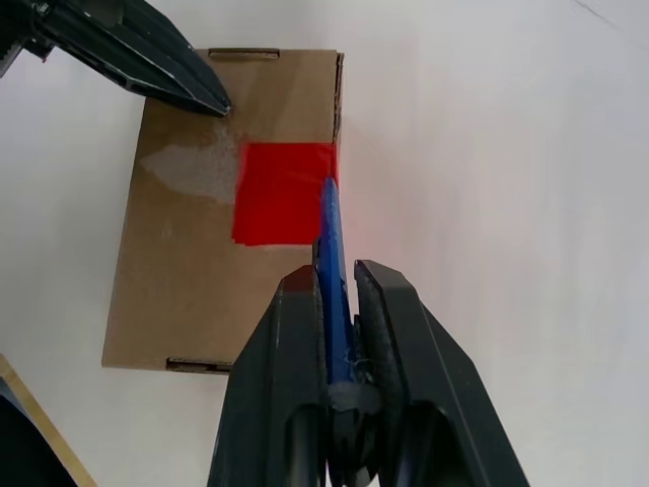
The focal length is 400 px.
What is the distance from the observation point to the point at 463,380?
6.1cm

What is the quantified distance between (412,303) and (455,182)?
0.162 meters

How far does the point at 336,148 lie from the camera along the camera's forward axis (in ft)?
0.480

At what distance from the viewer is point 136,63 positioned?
0.441 feet

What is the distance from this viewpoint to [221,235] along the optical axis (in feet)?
0.452

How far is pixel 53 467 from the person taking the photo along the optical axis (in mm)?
198

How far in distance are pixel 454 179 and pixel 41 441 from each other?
254 millimetres

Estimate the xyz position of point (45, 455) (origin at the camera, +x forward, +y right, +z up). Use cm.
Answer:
(20.0, -13.7, -10.7)

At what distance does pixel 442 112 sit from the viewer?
22.5cm

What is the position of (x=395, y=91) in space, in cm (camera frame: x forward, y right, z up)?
(22.8, 4.5, 8.6)

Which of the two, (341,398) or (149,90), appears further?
(149,90)

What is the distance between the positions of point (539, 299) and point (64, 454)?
0.829 ft

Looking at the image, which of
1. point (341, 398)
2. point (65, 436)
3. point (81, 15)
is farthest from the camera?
point (65, 436)

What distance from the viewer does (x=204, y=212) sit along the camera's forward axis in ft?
0.462

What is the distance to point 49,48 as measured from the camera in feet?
0.441

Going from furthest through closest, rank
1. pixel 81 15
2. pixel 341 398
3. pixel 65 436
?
pixel 65 436 → pixel 81 15 → pixel 341 398

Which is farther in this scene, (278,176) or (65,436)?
(65,436)

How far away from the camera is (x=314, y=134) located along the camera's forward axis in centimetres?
14.7

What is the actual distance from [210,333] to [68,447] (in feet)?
0.452

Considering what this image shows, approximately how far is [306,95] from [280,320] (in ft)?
0.353

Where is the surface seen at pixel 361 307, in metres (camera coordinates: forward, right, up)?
(0.082, 0.009, -0.013)

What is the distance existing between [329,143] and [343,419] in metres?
0.106
